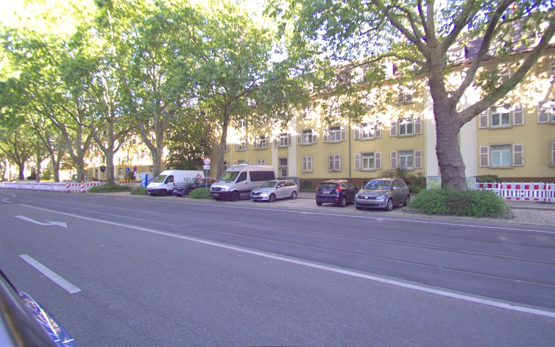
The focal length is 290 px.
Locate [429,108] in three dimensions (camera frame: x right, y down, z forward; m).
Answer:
(13.30, -5.28, 24.51)

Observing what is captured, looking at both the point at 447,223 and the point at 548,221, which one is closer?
the point at 447,223

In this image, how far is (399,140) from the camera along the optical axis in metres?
26.1

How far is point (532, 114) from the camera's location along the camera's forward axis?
20.6 metres

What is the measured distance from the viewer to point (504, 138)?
21518 mm

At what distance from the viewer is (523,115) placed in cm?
2084

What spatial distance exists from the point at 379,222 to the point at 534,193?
54.5 feet

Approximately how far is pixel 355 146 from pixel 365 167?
7.46 ft

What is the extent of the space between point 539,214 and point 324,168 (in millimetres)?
19618

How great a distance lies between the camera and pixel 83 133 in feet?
157

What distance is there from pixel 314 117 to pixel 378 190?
18655mm

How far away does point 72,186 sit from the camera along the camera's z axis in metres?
36.8

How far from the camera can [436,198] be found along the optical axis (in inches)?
510

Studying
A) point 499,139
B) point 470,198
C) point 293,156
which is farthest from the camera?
point 293,156

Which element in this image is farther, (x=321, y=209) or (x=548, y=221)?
(x=321, y=209)

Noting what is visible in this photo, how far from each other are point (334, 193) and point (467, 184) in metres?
6.16

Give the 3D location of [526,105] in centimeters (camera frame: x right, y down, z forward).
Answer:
(1827, -470, 2081)

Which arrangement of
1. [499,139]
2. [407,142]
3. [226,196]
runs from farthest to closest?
1. [407,142]
2. [499,139]
3. [226,196]

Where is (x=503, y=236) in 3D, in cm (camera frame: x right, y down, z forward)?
(564, 152, 706)

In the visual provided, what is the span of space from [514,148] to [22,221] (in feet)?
94.8

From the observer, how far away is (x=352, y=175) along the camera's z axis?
94.5ft

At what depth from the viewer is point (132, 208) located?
14.7 m

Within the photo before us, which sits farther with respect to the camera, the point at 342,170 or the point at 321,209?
the point at 342,170
